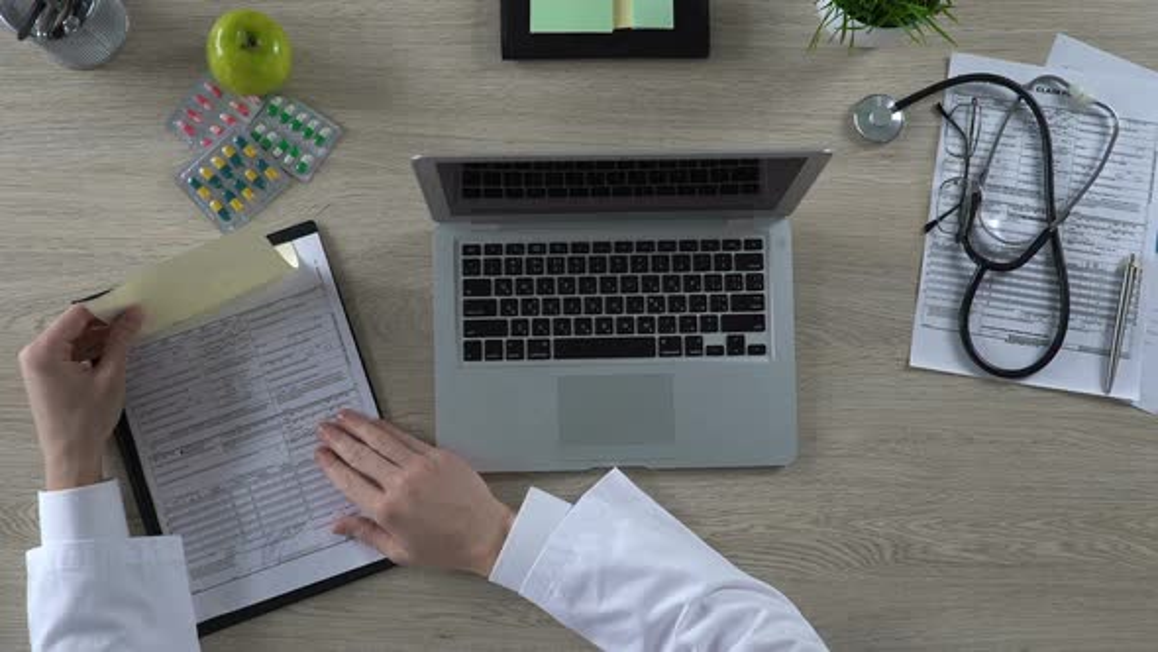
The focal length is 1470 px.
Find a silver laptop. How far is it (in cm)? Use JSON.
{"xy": [615, 309], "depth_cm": 132.8}
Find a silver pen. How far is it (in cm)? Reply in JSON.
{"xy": [1121, 321], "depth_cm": 135.2}
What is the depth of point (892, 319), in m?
1.354
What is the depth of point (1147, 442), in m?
1.348
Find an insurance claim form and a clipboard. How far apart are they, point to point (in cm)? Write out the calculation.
Insurance claim form: at (252, 436), depth ≈ 132.1 cm
Clipboard: at (150, 507), depth ≈ 130.2 cm
Offset across the image ≈ 10.5 cm
Depth offset = 132.1 - 130.2 = 1.9 cm
Straight-line distance = sqrt(offset across the image^2 + depth offset^2) = sqrt(10.5^2 + 1.9^2) = 10.7 cm
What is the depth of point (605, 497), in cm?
129.9
